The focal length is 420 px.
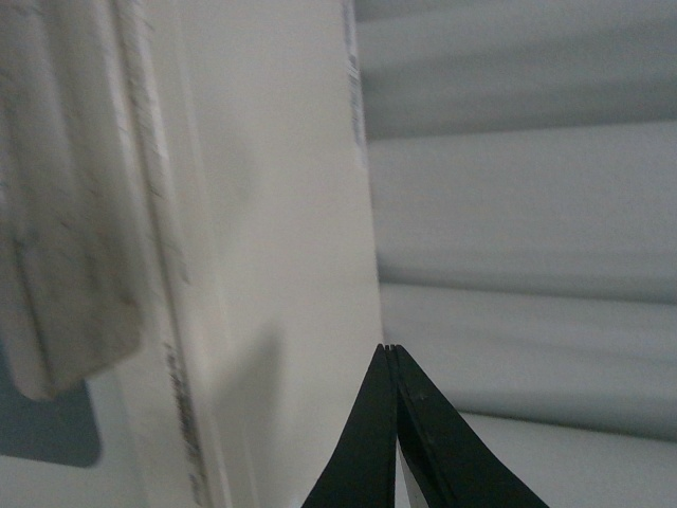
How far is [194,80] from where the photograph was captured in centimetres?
11.2

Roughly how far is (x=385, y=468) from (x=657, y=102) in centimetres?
26.6

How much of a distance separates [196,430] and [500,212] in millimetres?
214

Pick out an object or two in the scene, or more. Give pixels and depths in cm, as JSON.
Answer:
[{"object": "curtain", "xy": [529, 212], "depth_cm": 25.3}, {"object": "beige handle", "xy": [63, 266], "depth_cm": 9.3}, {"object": "oven", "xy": [266, 212], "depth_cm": 14.6}]

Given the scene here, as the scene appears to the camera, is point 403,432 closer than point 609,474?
Yes

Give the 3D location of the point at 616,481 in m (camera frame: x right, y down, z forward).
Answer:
(0.180, 0.144, 0.271)

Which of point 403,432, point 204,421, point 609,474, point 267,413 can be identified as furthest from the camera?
point 609,474

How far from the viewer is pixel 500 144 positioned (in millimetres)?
251

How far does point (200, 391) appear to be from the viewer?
114 millimetres

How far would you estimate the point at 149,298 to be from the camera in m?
0.11

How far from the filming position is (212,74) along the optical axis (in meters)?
0.12

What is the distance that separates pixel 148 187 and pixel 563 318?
0.25 m

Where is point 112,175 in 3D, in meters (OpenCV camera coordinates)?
(-0.056, -0.021, 0.103)

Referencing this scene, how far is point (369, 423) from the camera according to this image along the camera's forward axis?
0.07 meters

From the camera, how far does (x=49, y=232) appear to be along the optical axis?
0.297 feet

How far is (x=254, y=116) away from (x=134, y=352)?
82 mm

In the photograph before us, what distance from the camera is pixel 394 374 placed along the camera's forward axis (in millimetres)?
85

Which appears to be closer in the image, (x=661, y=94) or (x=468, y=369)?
(x=661, y=94)
